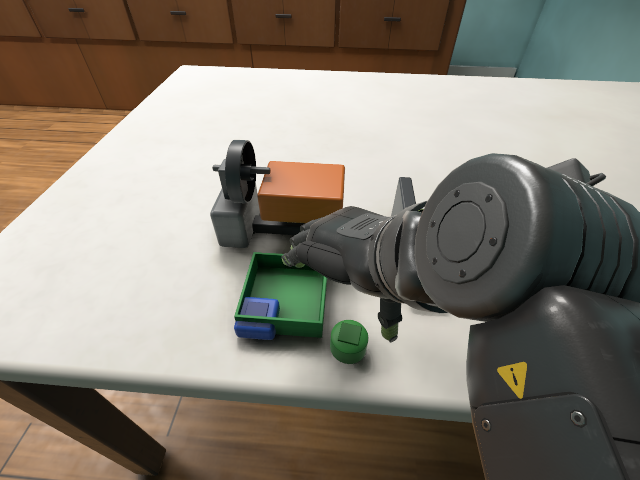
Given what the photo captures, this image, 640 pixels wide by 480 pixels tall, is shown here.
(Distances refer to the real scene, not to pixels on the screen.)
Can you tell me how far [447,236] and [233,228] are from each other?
40.7 cm

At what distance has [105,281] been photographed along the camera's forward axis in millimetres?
487

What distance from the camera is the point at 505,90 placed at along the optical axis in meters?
0.994

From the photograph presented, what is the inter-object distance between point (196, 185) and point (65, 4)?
2.440m

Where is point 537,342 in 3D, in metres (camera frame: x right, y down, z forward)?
(0.068, 0.032, 0.106)

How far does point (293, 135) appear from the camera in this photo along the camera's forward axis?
79.4cm

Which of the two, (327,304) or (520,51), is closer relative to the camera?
(327,304)

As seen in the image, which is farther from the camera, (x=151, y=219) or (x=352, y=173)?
(x=352, y=173)

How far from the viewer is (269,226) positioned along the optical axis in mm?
548

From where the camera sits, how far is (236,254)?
52.6 cm

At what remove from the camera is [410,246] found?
174 millimetres

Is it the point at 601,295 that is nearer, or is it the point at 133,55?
the point at 601,295

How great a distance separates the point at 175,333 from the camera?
42.9 cm

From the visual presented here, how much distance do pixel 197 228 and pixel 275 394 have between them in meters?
0.310

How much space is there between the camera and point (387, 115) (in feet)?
2.859

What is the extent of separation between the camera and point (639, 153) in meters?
0.748

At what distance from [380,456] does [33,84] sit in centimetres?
333.1

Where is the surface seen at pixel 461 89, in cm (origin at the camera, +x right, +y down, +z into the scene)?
(41.8, -44.5, 99.6)

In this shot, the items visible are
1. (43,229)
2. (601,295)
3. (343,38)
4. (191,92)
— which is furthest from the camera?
(343,38)

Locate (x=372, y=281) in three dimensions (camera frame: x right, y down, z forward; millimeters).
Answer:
(34, 27, 218)

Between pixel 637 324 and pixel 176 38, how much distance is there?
2712 millimetres

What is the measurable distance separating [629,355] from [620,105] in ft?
3.887

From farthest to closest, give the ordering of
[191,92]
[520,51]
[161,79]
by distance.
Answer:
[520,51], [161,79], [191,92]
